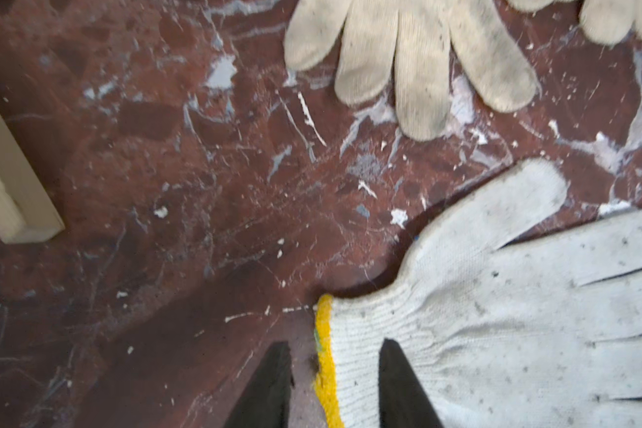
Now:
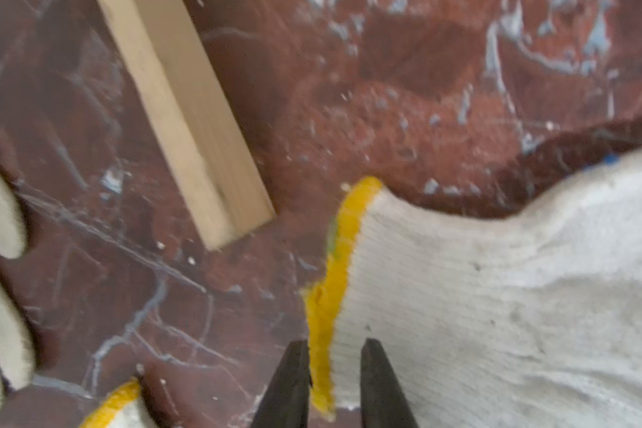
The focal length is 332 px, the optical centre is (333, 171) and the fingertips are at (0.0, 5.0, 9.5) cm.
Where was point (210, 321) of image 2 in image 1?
[4, 330]
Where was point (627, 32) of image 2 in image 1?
[239, 104]
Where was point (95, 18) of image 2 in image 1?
out of view
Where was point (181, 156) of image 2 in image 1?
out of view
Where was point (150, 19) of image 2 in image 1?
out of view
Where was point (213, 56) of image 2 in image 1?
[14, 130]
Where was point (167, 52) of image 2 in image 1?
out of view
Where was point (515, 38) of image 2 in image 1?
[196, 109]
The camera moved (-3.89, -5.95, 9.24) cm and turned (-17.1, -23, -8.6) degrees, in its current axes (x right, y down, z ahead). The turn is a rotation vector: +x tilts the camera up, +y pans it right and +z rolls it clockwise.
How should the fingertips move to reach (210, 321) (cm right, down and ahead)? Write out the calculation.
Match in image 1: (4, 330)
Lens distortion: small
Corrected for the turn = (4, 330) rotated by (17.1, 23, 8.6) degrees = (204, 170)
Disparity in y = 170 - 321 = -151 px
Pixels from centre = 170 - 171 = -1 px
Depth = (focal length · move down - pixels from centre · move ahead) / disparity = (332 · (-5.95) - (-1) · 9.24) / (-151) = (-1975.4 - (-9.24)) / (-151) = -1966.16 / (-151) = 13.0 cm
Right of the camera ≈ -4.8 cm
Down from the camera ≈ 5.5 cm
From the fingertips = (right, down, depth) - fingertips = (-4.8, 5.5, 13.0) - (0.0, 5.0, 9.5) = (-4.8, 0.5, 3.5) cm
Is that point where the fingertips would close? no
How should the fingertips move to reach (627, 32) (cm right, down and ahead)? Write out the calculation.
Match in image 1: (239, 104)
Lens distortion: small
Corrected for the turn = (239, 104) rotated by (17.1, 23, 8.6) degrees = (393, -11)
Disparity in x = 393 - 627 = -234 px
Pixels from centre = 393 - 333 = 60 px
Depth = (focal length · move right - pixels from centre · move ahead) / disparity = (332 · (-3.89) - 60 · 9.24) / (-234) = (-1291.48 - 554.4) / (-234) = -1845.88 / (-234) = 7.9 cm
Right of the camera ≈ 7.0 cm
Down from the camera ≈ -3.1 cm
From the fingertips = (right, down, depth) - fingertips = (7.0, -3.1, 7.9) - (0.0, 5.0, 9.5) = (7.0, -8.1, -1.6) cm
Is that point where the fingertips would close? no
